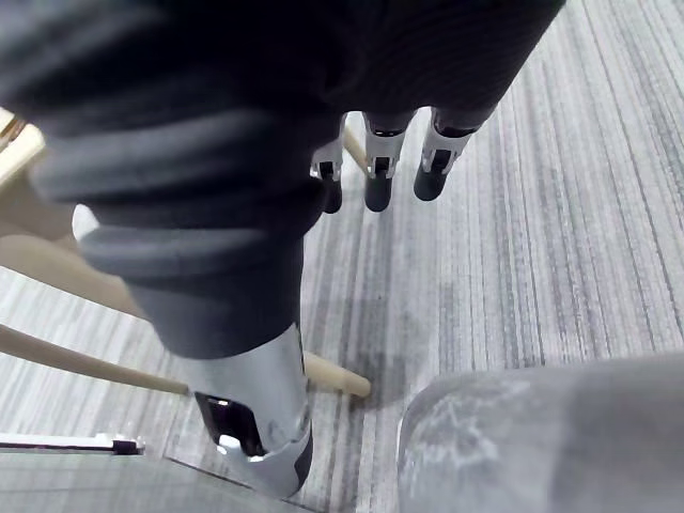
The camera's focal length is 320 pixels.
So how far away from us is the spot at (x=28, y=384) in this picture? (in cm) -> Somewhere near 95.9 cm.
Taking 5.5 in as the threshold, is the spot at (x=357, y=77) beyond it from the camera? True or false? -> False
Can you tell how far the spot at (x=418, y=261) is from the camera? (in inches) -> Looks like 19.5 in.
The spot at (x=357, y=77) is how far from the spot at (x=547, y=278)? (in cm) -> Best guess: 42.9 cm.
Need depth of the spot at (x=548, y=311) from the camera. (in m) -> I'd estimate 0.380 m.
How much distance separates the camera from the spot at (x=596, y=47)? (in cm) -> It's about 50.5 cm away.
